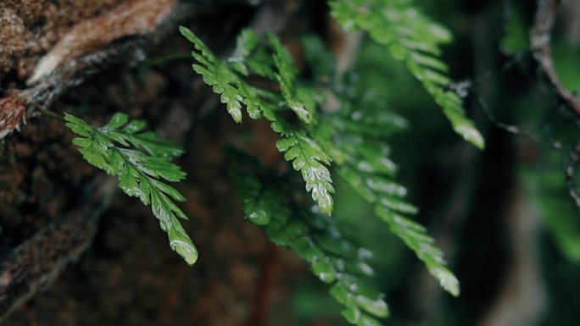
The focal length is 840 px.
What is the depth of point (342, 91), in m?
0.354
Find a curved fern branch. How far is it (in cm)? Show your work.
Location: (139, 169)
Opposite edges: (73, 115), (197, 259)
Apparent span = √((197 − 73)² + (259 − 115)²) = 190 px
Real span ≈ 5.8 cm
Distance = focal length × real span / apparent span = 840 × 5.8 / 190 = 25.6 cm
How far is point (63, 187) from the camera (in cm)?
32.0
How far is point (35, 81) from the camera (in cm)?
27.5
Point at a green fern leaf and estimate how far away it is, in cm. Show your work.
Location: (375, 164)
Opposite edges: (310, 42), (454, 295)
Apparent span = √((454 − 310)² + (295 − 42)²) = 291 px
Real span ≈ 11.1 cm
Distance = focal length × real span / apparent span = 840 × 11.1 / 291 = 32.0 cm
